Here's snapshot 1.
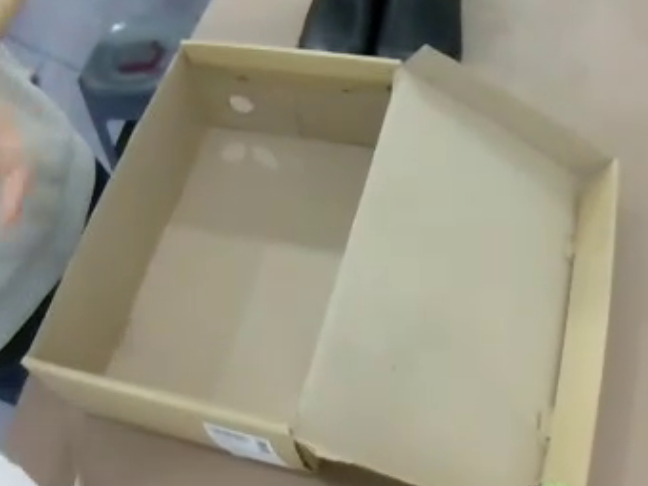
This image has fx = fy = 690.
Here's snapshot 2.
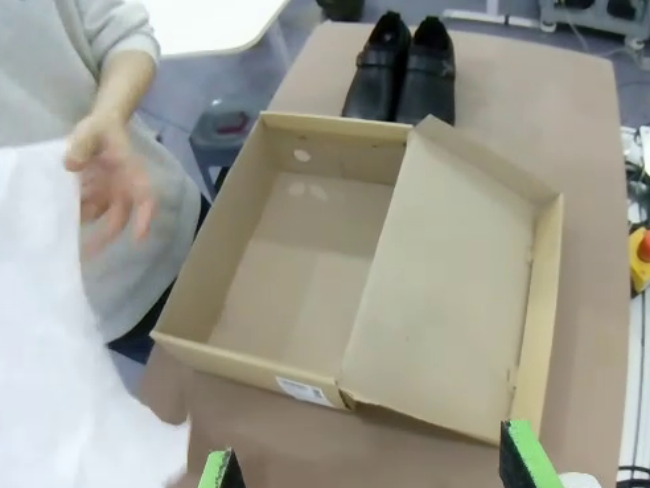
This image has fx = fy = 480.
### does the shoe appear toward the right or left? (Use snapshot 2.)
Right

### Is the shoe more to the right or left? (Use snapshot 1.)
Right

